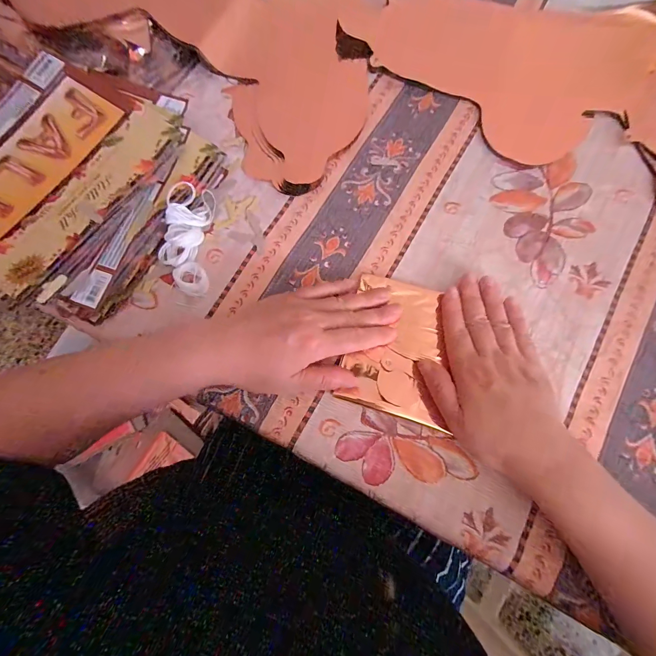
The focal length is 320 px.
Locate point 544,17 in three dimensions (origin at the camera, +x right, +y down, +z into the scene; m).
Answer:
(0.242, -0.348, 0.356)

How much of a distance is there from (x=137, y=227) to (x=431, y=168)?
0.956 ft

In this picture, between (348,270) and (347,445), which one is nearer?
(347,445)

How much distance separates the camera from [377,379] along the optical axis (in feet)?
0.901

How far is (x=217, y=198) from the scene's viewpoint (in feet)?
1.048

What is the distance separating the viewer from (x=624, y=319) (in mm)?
285

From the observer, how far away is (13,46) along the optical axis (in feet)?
1.144

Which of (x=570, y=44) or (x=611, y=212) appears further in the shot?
(x=570, y=44)

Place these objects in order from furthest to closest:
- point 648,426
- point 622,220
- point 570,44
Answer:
point 570,44
point 622,220
point 648,426

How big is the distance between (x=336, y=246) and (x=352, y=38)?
0.813 ft

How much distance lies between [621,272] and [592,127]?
16.0 centimetres

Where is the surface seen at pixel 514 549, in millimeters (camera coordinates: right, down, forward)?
(142, 169, 242)

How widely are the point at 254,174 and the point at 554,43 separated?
13.96 inches

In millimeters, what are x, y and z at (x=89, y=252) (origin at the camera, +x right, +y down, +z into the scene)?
(-203, -64, 270)

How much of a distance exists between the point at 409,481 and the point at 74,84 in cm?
46.1

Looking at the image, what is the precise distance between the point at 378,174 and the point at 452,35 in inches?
7.73

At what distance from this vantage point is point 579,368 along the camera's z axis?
27.6 cm

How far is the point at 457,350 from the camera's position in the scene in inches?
10.51

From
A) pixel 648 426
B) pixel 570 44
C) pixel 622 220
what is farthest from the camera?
pixel 570 44

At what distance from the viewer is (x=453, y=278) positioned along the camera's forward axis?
0.983ft

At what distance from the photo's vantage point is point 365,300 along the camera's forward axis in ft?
0.946

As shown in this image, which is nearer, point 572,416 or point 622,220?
point 572,416

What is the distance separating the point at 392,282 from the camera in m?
0.300
